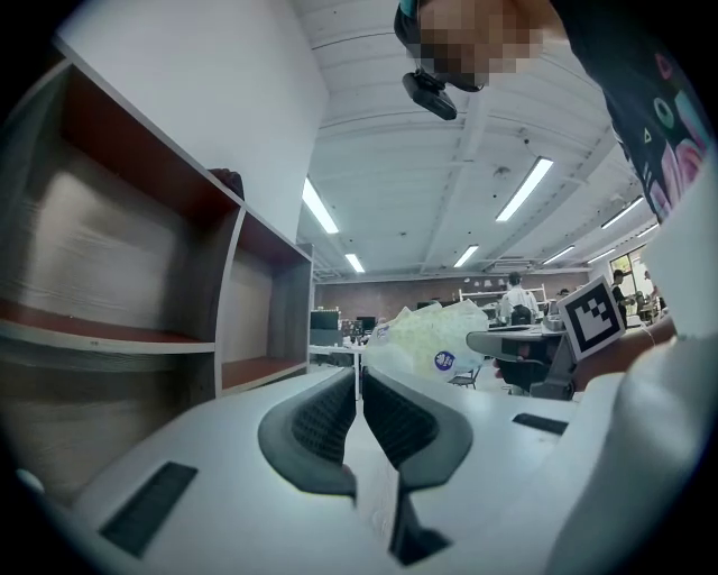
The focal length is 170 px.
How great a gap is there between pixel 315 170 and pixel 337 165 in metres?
0.336

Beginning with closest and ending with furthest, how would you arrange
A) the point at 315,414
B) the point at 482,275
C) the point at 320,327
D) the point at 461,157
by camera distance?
the point at 315,414, the point at 461,157, the point at 320,327, the point at 482,275

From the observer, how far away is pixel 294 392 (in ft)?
0.222

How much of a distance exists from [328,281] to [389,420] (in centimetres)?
584.9

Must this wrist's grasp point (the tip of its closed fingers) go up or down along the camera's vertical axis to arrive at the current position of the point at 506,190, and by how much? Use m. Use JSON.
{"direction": "up", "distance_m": 1.801}

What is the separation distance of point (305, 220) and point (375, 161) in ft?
6.341

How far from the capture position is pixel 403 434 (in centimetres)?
6.4

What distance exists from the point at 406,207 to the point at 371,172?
109.1 cm

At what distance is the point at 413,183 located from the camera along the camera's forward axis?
2.512 m

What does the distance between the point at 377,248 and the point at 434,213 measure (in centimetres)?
196.2

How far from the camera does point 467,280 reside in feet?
17.016

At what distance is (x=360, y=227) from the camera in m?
3.804

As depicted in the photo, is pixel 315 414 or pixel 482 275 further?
pixel 482 275

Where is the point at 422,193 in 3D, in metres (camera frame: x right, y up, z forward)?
(1.135, 1.677, 2.723)

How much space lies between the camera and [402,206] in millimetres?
3081

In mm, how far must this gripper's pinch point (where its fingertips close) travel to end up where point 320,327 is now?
3198

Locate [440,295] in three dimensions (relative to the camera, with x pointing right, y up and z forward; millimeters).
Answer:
(2678, -305, 5277)

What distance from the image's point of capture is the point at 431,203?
295.2 centimetres

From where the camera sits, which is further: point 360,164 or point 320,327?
point 320,327

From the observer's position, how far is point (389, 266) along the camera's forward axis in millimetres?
5456

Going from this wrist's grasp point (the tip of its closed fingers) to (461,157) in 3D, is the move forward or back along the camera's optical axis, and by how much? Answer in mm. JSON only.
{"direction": "forward", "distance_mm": 1683}

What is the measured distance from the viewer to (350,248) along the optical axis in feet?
15.832

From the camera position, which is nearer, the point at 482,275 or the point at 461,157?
the point at 461,157

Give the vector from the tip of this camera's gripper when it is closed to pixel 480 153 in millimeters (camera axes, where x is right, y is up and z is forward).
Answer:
(1700, 1934, 1592)

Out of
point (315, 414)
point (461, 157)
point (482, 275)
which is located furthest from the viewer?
point (482, 275)

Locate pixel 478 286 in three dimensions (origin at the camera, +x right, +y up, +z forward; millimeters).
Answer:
(4074, -8, 5096)

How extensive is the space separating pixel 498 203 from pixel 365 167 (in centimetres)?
270.6
